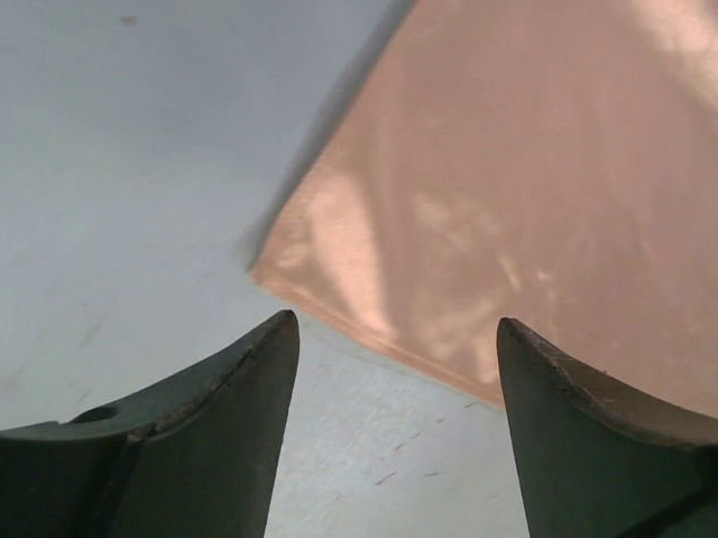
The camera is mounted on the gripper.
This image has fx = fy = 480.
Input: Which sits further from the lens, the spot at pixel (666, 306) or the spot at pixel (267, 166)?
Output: the spot at pixel (666, 306)
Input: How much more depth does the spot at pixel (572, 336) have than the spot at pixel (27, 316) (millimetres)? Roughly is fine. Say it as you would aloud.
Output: one hundred one millimetres
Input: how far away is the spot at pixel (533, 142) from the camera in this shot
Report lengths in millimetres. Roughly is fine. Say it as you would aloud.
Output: two hundred twenty millimetres
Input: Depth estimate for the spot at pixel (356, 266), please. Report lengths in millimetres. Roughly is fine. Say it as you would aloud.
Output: two hundred eight millimetres
